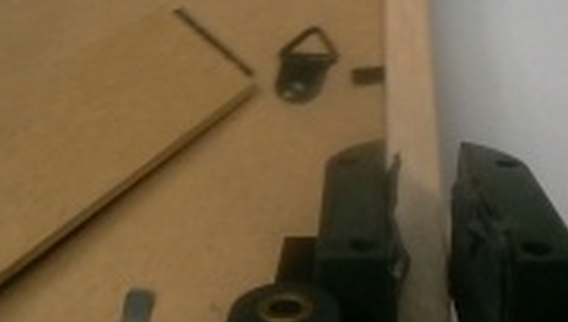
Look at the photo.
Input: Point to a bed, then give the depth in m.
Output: no bed visible
